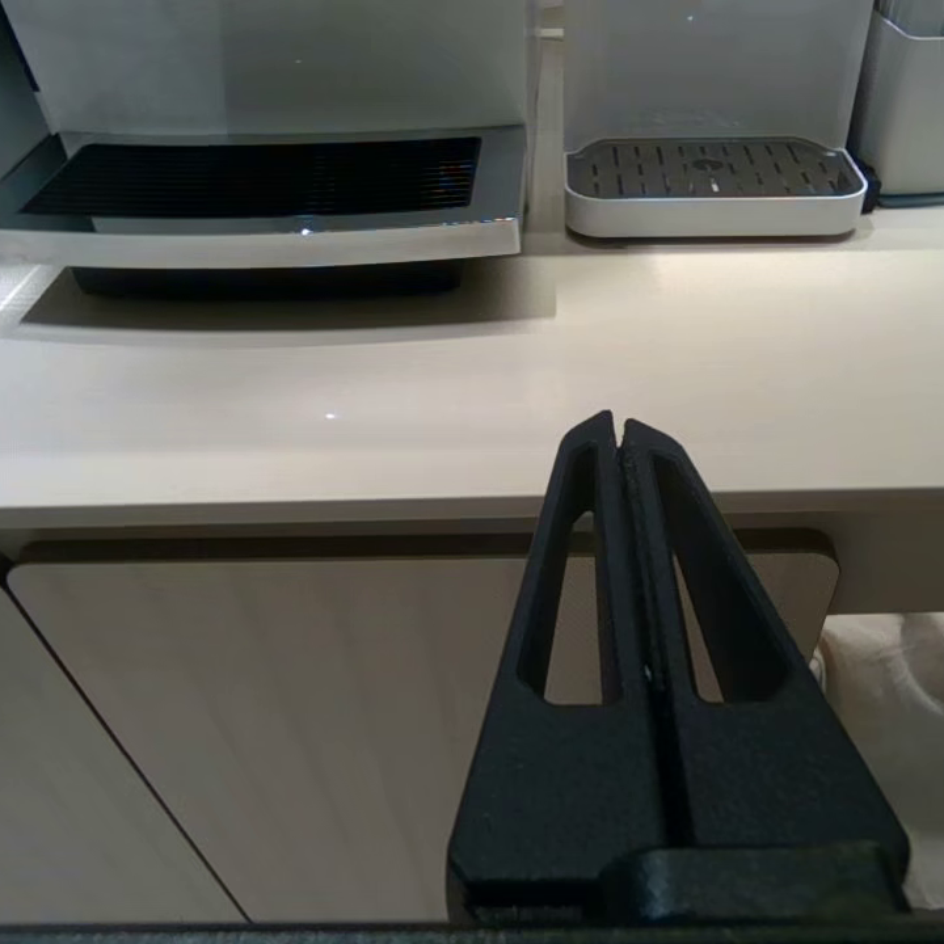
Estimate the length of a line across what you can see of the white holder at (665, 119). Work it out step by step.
True span ~ 18.9 cm
Endpoints: (565, 119), (850, 119)
Apparent span = 850 - 565 = 285 px
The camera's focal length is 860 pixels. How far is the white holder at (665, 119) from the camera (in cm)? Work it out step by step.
Depth = focal length * true span / apparent span = 860 * 18.9 / 285 = 57.0 cm
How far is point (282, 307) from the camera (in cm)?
49.1
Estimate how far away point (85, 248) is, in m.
0.441
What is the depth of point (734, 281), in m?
0.504
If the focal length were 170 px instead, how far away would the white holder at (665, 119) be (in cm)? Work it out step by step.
Depth = focal length * true span / apparent span = 170 * 18.9 / 285 = 11.3 cm
